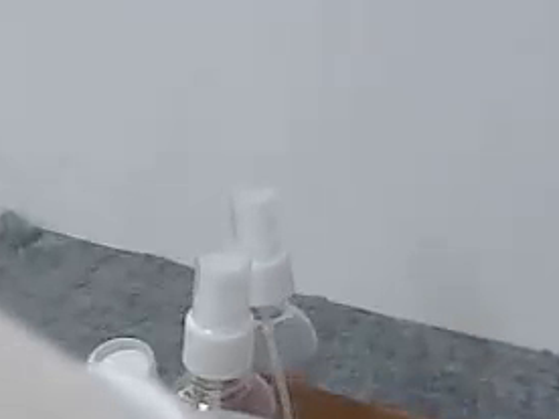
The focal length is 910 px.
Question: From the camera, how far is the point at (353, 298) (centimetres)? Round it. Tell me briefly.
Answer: The depth of the point at (353, 298) is 56 centimetres.

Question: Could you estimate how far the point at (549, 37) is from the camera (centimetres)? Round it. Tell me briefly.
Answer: The depth of the point at (549, 37) is 45 centimetres.

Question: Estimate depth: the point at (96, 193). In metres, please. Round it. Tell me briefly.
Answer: The z-distance from the camera to the point at (96, 193) is 0.62 metres.

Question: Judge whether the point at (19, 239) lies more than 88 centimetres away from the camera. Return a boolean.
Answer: false

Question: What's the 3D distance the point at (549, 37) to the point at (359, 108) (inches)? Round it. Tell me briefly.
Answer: The distance of the point at (549, 37) from the point at (359, 108) is about 4 inches.

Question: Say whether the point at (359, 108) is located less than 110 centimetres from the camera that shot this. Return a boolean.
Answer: true

